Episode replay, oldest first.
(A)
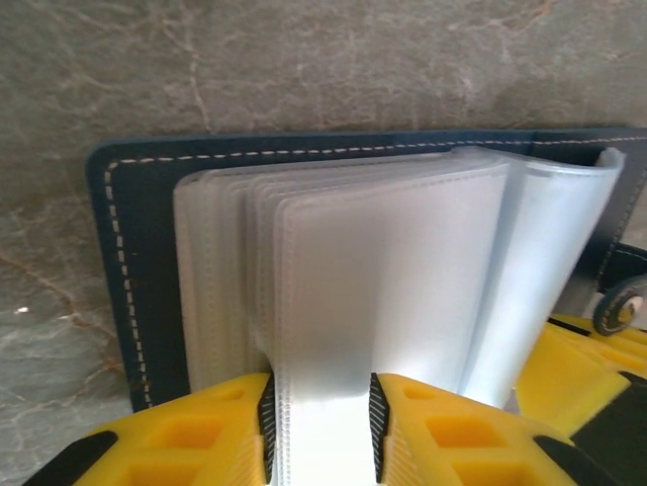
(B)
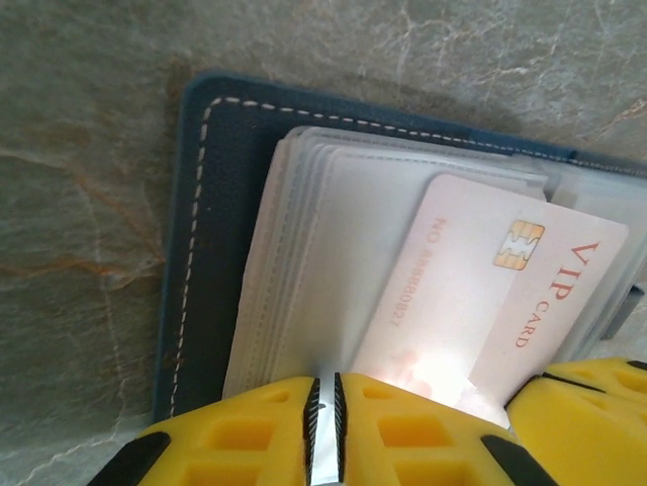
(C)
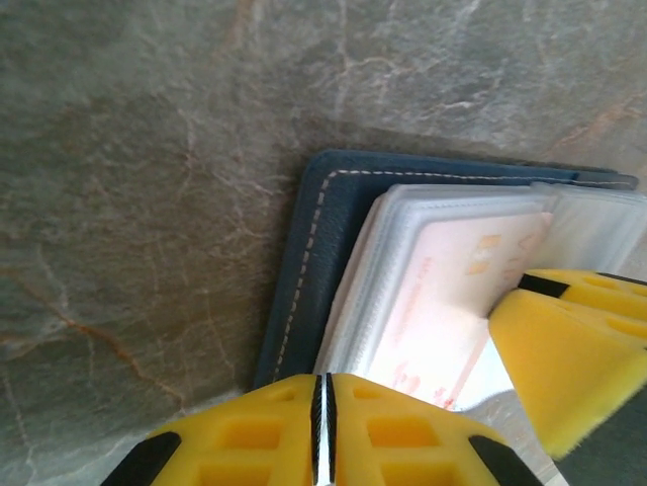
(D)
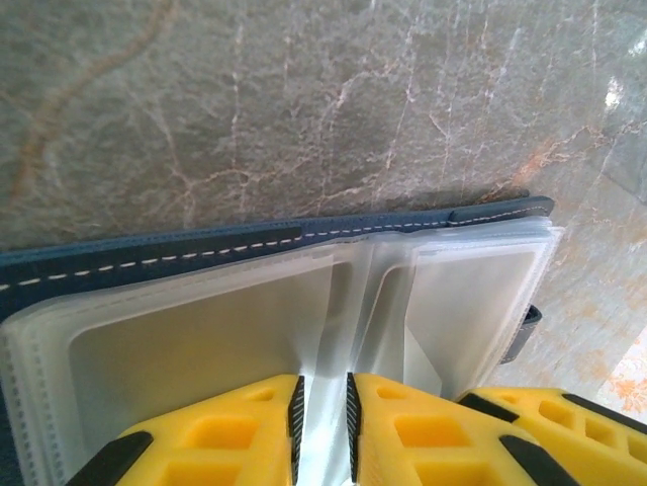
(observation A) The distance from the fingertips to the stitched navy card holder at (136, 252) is 2.0 inches.
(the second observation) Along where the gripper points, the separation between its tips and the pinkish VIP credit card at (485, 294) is 0.4 inches.
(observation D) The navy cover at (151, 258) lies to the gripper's left.
